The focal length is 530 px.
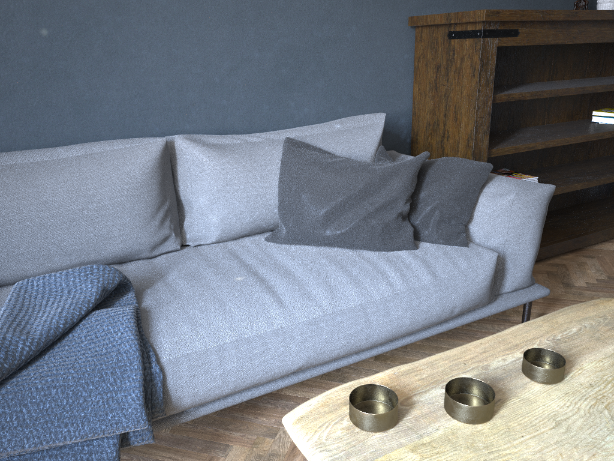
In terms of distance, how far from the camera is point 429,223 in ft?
5.91

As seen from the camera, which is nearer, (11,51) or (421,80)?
(11,51)

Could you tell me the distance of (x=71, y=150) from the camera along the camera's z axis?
5.37 feet

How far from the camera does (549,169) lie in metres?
2.99

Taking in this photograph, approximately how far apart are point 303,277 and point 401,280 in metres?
0.30

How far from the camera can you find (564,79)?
9.58ft

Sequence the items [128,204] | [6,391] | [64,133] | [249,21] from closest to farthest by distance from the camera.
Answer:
1. [6,391]
2. [128,204]
3. [64,133]
4. [249,21]

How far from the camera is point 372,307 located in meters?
1.52

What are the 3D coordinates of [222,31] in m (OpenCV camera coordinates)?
(-0.32, -0.78, 2.01)

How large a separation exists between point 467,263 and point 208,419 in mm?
949

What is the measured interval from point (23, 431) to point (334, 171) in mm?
1121

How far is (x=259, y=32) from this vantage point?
2.08 metres

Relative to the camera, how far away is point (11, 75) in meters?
1.73

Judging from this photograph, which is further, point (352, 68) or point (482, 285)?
point (352, 68)

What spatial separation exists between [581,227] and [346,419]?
2579 mm

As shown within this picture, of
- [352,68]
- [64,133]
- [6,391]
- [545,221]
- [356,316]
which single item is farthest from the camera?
[545,221]

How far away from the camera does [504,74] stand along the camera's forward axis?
2.70m

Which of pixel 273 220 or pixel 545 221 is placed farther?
pixel 545 221

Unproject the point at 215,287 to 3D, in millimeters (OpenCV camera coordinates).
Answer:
(-262, 138, 1521)

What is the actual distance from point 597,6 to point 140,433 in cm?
286

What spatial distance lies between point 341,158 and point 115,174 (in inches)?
29.5

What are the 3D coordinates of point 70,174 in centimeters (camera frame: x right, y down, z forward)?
(-70, -19, 158)

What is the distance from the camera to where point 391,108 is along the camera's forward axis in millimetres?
2478
